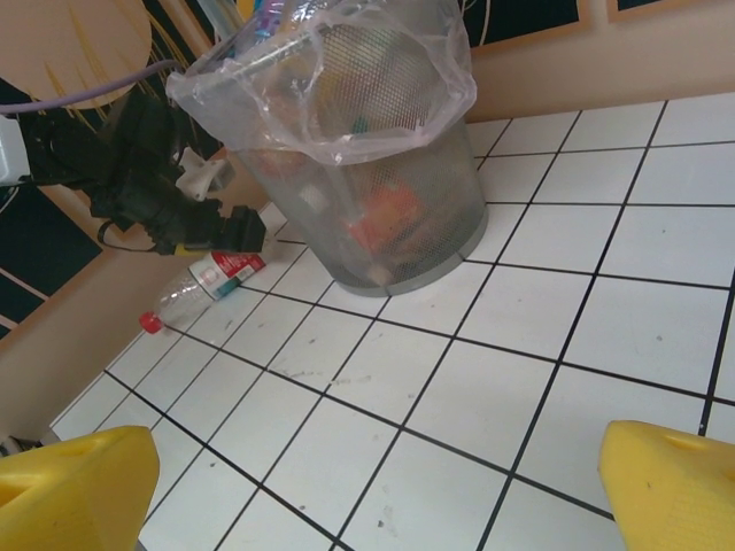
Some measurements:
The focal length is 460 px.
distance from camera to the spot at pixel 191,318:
0.67 meters
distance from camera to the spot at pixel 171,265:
0.81 meters
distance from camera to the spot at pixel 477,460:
0.34 meters
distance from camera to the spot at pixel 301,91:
0.33 meters
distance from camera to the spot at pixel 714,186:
0.42 meters
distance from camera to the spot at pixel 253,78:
0.33 meters
